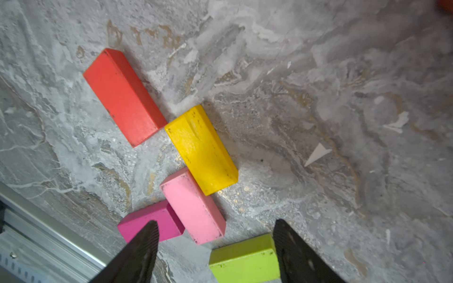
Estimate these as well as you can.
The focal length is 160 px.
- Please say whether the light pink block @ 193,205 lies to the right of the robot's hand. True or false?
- False.
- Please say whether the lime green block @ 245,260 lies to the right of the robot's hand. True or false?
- True.
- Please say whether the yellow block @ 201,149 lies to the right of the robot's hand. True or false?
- False.
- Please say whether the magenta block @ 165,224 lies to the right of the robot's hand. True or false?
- False.
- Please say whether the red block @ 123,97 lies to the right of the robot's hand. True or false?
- False.
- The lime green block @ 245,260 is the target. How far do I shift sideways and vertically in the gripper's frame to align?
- 2.3 centimetres to the right and 5.5 centimetres down.
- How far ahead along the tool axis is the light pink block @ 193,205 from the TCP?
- 2.9 centimetres.
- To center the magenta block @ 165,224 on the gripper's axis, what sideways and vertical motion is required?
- 4.5 centimetres to the left and 3.5 centimetres down.
